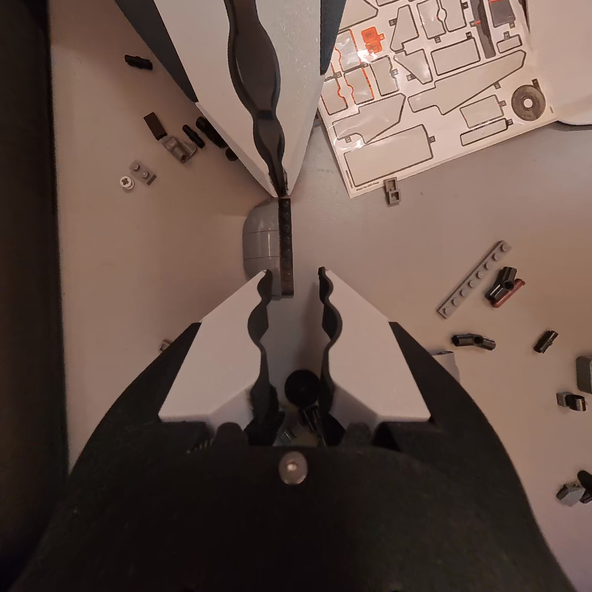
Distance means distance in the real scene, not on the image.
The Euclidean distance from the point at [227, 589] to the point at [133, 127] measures 22.8 centimeters.
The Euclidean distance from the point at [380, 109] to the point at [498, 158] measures 8.7 centimeters.
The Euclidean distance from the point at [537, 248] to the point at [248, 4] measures 25.7 centimeters.
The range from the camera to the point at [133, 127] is 16.8 centimeters.
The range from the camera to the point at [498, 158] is 16.9 centimeters.
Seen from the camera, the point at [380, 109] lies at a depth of 16.7 centimeters.
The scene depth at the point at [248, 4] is 17.0 centimeters.
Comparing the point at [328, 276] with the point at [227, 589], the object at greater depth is the point at [328, 276].
